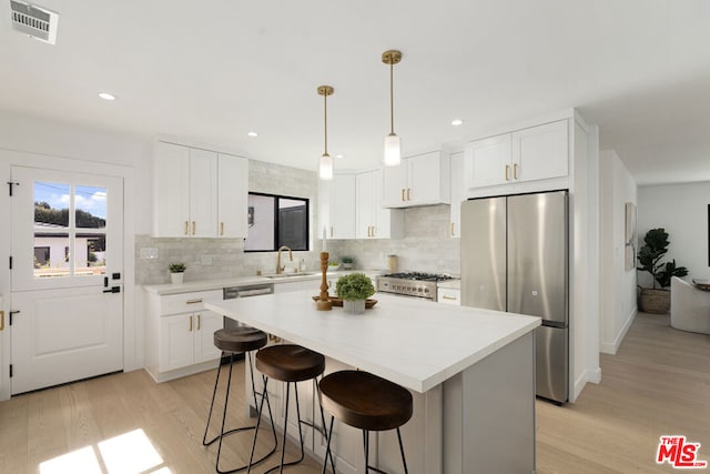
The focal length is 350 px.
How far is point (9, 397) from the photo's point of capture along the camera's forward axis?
300 cm

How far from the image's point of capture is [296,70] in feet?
7.30

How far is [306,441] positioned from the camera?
224 cm

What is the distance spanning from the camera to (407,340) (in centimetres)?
155

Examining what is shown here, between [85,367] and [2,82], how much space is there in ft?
8.42

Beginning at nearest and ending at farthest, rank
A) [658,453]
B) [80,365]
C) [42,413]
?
[658,453] → [42,413] → [80,365]

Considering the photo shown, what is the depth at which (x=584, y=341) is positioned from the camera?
3223mm

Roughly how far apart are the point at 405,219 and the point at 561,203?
91.5 inches

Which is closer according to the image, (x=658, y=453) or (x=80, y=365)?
(x=658, y=453)

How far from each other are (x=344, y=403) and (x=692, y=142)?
4.87 m

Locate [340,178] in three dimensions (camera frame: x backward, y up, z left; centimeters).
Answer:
(-511, 87, 22)

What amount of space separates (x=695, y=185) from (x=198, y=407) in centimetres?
897

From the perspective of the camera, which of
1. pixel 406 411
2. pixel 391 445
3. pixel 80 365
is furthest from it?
pixel 80 365

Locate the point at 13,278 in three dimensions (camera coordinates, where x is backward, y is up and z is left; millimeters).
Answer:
(-3055, -362, 3005)

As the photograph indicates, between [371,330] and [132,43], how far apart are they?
6.68 feet

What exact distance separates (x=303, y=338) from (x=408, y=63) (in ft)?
5.65

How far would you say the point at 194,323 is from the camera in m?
3.55

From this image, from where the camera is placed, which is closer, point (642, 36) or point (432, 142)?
point (642, 36)

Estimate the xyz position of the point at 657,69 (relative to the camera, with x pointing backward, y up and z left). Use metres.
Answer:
(-2.20, 1.06, -1.92)

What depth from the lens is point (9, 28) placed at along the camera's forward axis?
1.78 m

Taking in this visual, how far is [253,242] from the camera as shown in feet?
15.6

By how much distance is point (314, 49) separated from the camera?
198cm

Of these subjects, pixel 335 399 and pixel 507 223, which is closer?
pixel 335 399
